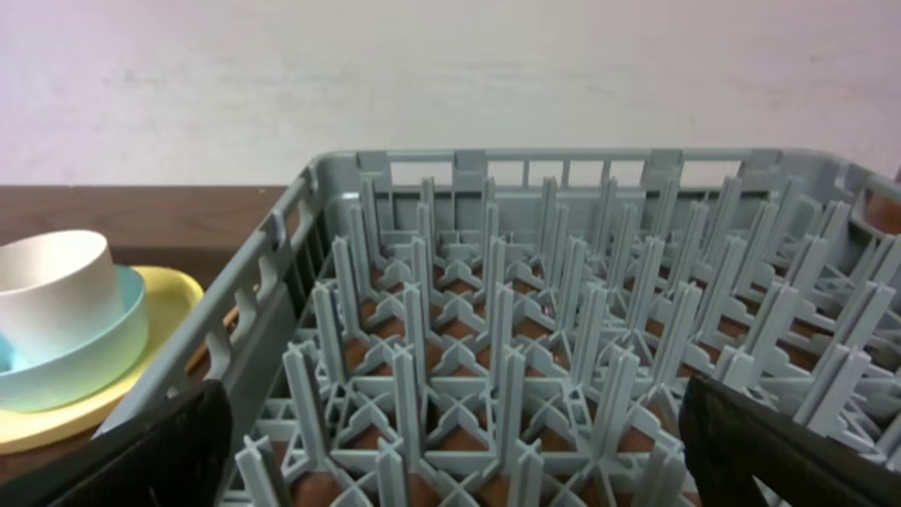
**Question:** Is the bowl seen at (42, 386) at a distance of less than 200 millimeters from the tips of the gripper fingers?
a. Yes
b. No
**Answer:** b.

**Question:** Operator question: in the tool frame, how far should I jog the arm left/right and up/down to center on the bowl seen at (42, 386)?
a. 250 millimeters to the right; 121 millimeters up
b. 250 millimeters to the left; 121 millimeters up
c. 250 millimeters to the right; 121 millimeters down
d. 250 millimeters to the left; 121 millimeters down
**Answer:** d.

